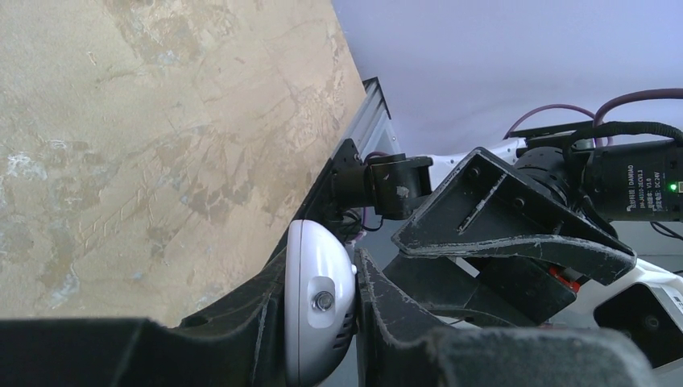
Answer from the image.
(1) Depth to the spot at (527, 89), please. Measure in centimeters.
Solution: 65.3 centimetres
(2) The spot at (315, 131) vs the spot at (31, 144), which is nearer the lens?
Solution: the spot at (31, 144)
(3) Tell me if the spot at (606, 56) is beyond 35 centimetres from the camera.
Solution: yep
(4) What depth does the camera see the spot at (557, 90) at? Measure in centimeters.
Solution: 64.0 centimetres
